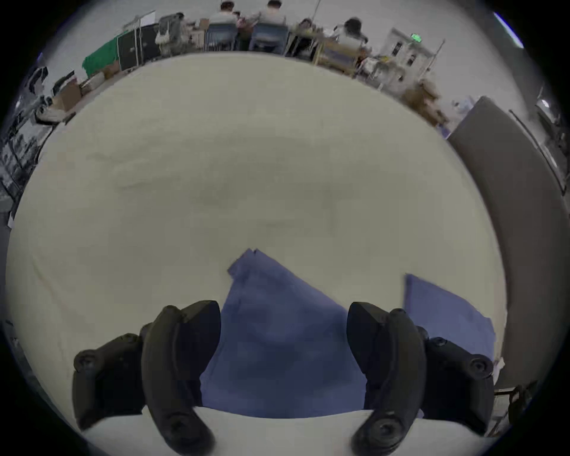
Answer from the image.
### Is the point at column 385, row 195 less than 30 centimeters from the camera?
Yes.

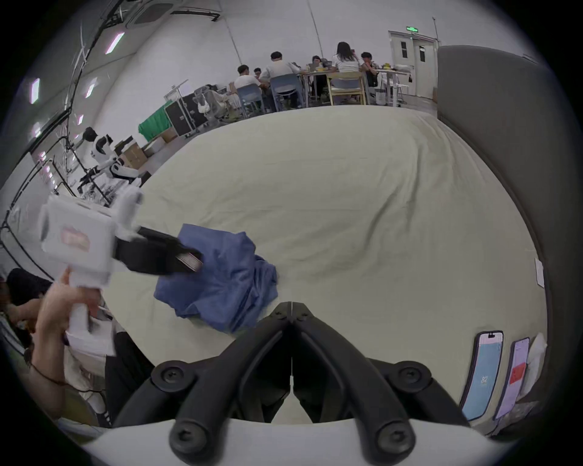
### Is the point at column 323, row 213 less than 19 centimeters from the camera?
No.

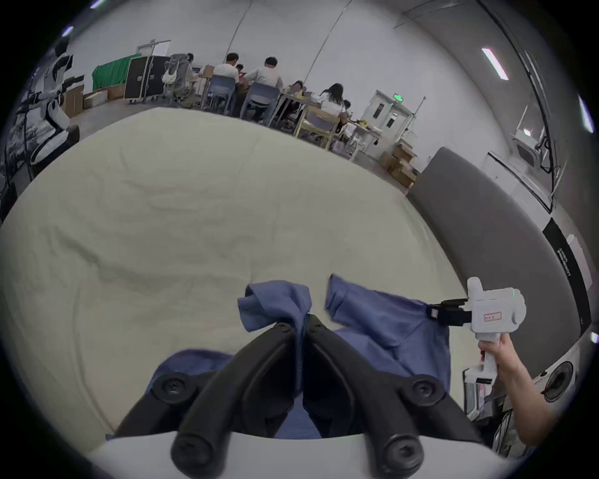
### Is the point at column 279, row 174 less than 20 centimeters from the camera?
No.

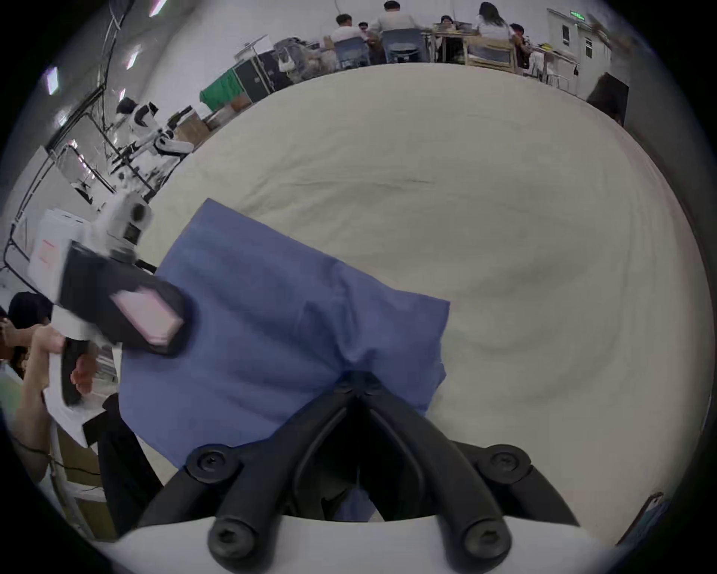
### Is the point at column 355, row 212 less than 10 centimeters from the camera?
No.

